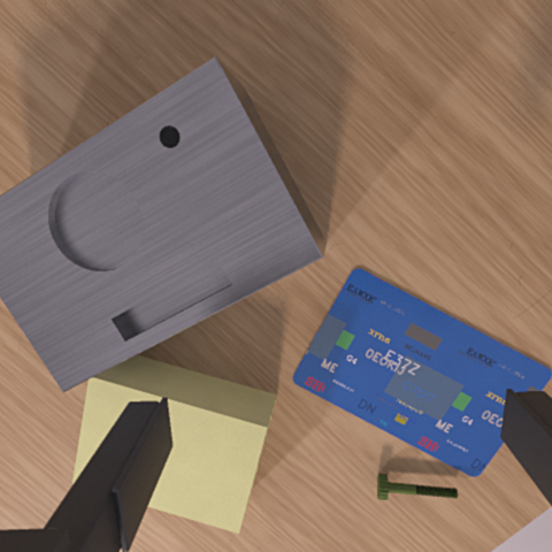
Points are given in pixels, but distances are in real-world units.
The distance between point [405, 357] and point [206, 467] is 85 mm.
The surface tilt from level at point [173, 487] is 0 deg.
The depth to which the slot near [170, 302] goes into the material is 6 mm.
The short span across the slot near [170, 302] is 8 mm.
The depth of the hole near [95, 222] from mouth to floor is 3 mm.
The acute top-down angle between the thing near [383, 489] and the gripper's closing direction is 3 deg.
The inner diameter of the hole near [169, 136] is 6 mm.
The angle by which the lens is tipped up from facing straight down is 14 deg.
